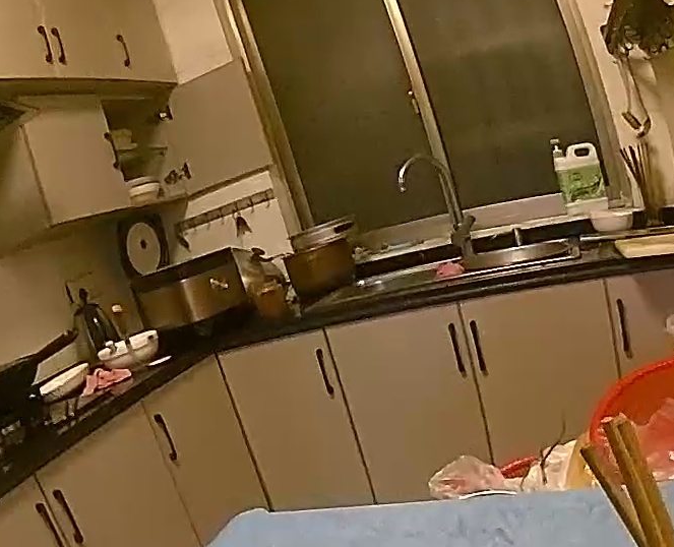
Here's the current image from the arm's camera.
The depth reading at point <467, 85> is 2.06 metres.
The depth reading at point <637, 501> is 0.21 metres.
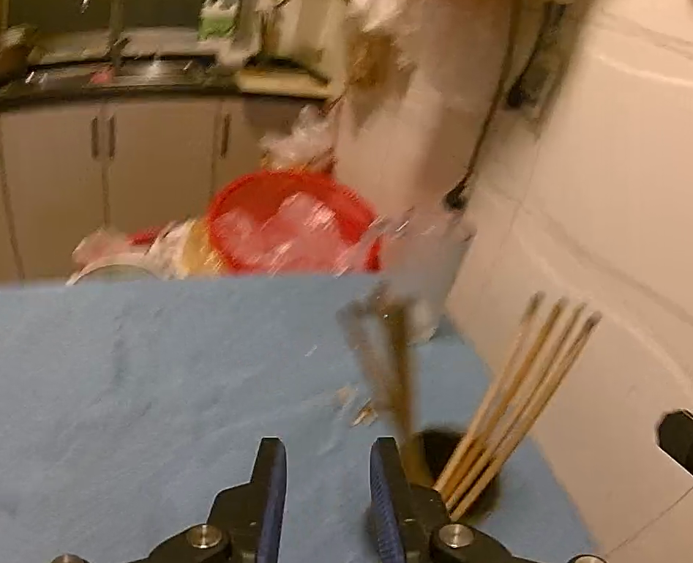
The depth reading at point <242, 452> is 0.36 metres.
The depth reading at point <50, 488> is 0.28 metres.
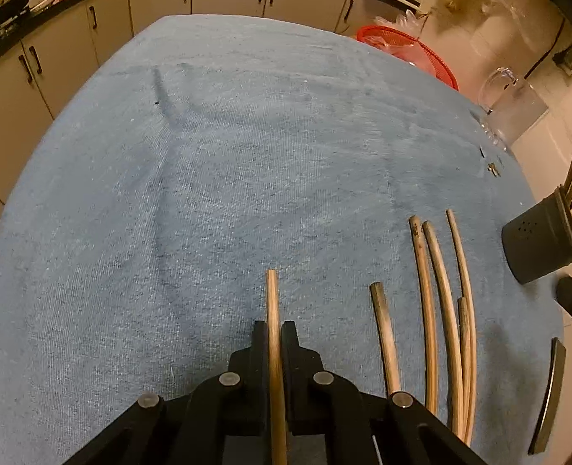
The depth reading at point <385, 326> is 0.13 metres.
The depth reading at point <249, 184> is 0.16 metres.
